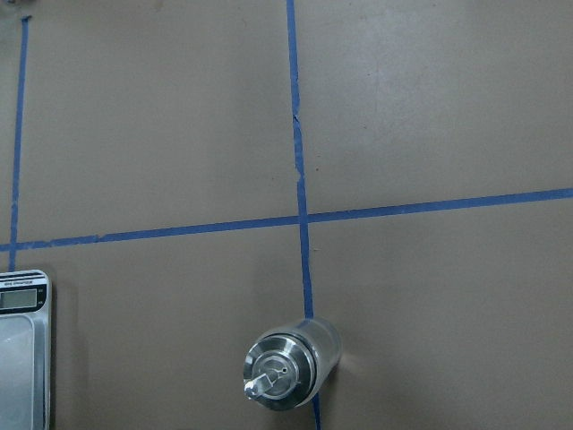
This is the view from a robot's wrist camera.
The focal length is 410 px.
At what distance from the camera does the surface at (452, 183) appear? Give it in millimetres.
456 mm
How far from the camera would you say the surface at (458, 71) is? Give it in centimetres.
48 cm
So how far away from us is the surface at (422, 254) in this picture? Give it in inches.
18 in
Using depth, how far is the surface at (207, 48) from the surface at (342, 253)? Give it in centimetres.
32 cm
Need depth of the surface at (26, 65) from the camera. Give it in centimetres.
60 cm
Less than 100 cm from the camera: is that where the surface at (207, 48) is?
Yes
